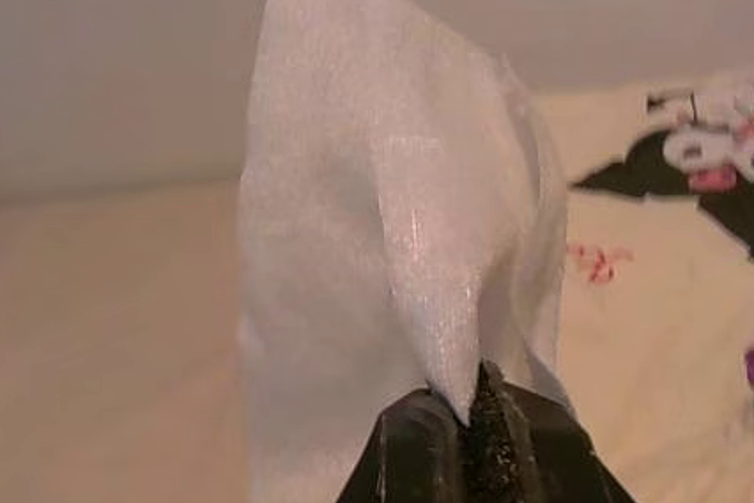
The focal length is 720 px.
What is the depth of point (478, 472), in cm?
7.3
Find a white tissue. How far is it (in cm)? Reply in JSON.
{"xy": [404, 216], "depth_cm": 10.2}
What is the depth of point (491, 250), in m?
0.100
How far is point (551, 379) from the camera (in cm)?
11.6
